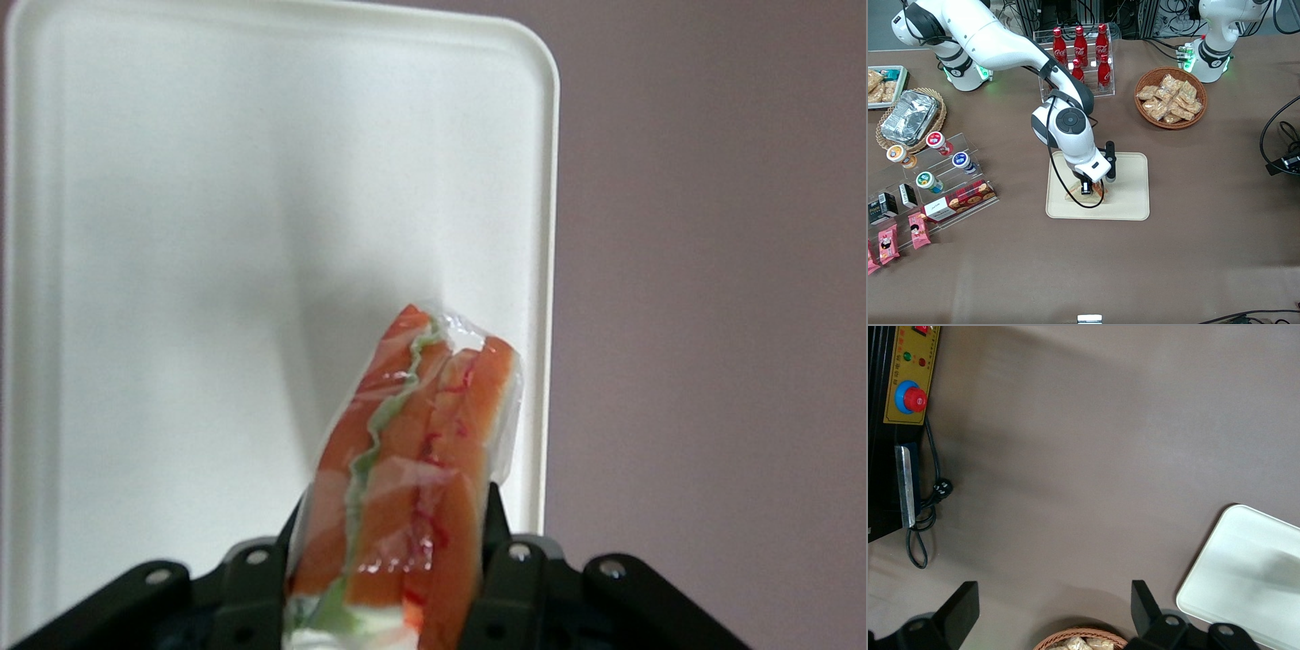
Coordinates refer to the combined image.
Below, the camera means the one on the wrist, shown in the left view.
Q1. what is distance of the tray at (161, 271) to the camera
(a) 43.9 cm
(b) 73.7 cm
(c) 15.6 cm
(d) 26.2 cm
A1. (d) 26.2 cm

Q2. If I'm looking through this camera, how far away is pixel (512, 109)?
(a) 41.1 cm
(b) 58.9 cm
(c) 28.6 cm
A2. (c) 28.6 cm

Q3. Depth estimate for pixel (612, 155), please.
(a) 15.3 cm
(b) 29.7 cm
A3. (b) 29.7 cm

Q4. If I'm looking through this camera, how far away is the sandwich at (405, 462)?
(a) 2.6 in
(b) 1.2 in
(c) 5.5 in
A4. (c) 5.5 in

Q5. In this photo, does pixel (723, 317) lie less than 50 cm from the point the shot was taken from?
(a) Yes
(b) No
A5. (a) Yes

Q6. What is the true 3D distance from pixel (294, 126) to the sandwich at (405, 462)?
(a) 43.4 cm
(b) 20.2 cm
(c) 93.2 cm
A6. (b) 20.2 cm

